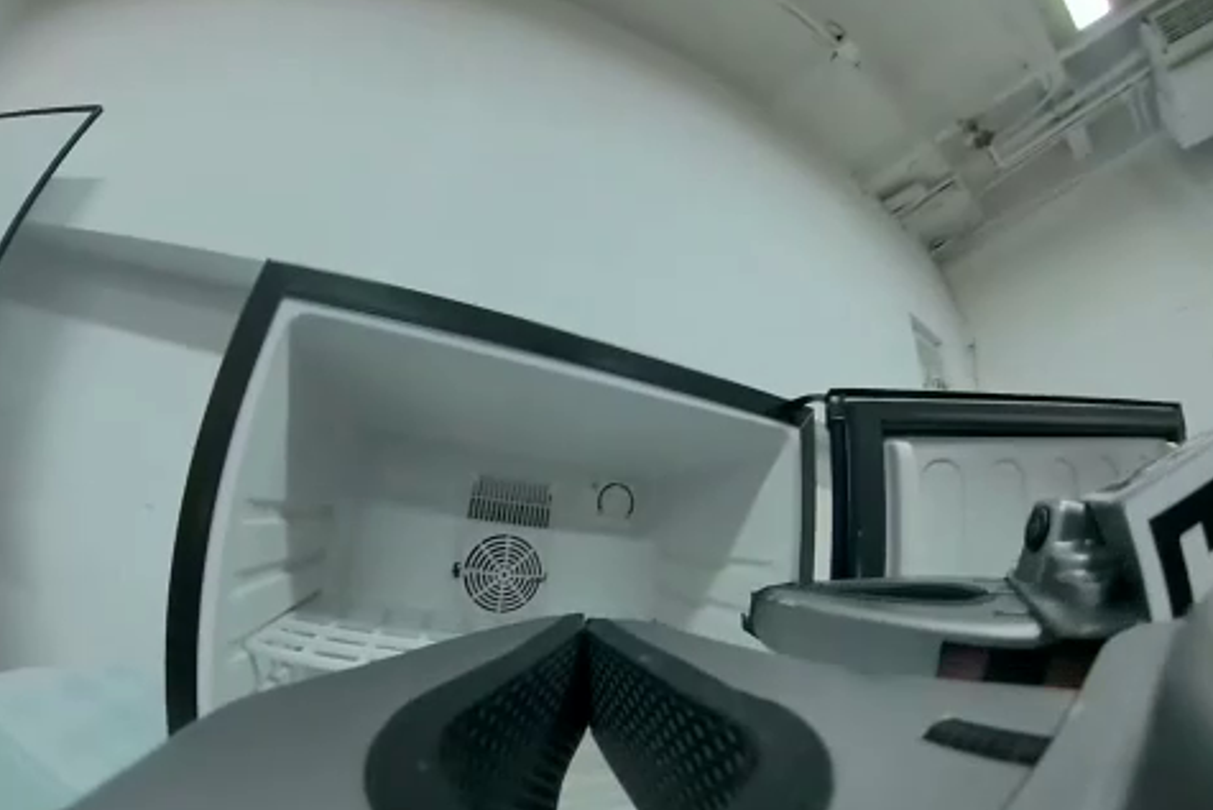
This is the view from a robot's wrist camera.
Operator: Determine whether the vent at (x=501, y=576) is narrower than 4.3 cm. Write 1 for yes and 0 for no.
Robot: 0
